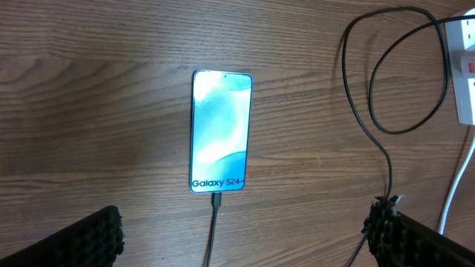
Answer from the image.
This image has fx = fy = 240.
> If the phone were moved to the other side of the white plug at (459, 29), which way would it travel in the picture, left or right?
Right
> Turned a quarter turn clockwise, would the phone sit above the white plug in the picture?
Yes
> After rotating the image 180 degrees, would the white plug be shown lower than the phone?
Yes
